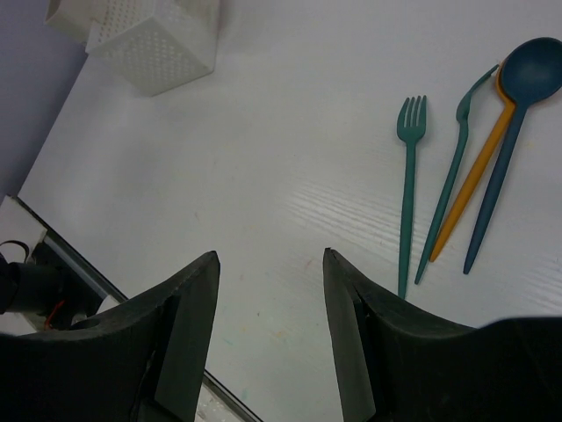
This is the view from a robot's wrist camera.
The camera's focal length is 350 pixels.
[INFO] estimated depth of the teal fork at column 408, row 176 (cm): 28
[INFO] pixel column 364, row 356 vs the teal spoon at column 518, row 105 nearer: pixel column 364, row 356
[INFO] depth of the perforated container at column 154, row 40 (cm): 40
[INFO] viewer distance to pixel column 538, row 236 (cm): 23
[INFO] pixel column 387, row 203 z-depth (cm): 29
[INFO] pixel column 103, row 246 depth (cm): 46
